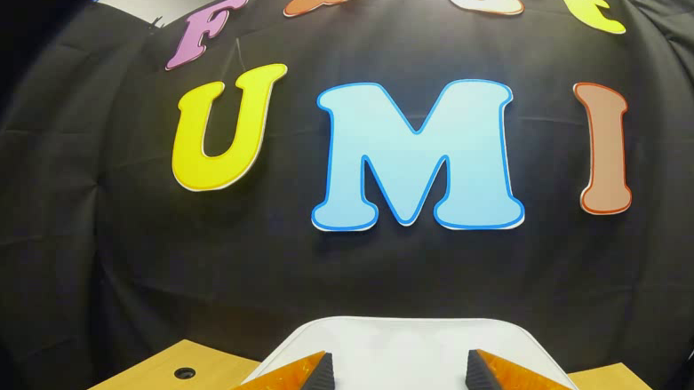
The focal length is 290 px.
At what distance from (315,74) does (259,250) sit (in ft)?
1.31

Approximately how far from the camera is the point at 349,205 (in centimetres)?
45.6

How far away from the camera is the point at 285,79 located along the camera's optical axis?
534 millimetres

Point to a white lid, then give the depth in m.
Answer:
[405, 387], 0.133 m

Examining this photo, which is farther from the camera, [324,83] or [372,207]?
[324,83]

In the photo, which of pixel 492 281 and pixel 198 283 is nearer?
pixel 492 281

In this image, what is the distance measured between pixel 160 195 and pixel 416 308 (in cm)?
65.5

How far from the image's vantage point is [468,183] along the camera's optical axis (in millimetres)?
408

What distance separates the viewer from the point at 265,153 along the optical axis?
0.52m

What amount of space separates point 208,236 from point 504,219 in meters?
0.57

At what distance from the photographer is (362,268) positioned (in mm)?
460

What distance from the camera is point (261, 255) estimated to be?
517 mm

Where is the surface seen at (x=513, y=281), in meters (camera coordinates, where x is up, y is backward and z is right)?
(-0.162, -0.402, 0.282)

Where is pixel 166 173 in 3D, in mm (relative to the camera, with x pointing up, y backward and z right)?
(78, -598, -448)

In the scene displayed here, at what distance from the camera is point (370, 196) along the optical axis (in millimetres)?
450

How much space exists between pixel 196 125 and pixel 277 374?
0.63 m

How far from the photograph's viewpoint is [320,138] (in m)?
0.49

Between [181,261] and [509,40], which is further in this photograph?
[181,261]
